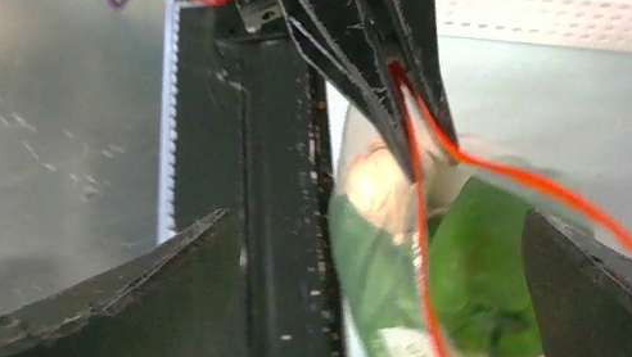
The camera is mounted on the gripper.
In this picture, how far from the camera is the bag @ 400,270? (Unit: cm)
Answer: 22.7
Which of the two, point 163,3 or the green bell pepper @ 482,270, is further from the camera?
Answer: point 163,3
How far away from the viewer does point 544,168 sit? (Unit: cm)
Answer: 44.1
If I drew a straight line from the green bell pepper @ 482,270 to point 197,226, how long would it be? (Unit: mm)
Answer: 122
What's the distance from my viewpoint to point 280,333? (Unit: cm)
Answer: 42.8
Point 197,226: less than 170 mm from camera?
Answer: yes
